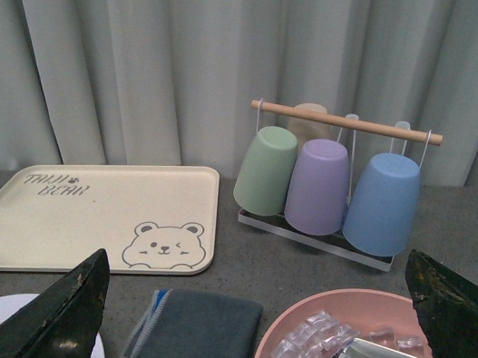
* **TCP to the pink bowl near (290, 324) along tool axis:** 5 inches
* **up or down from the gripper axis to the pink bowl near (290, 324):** down
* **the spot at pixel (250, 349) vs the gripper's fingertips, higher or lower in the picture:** lower
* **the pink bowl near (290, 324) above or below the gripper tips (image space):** below
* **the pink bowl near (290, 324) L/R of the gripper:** right
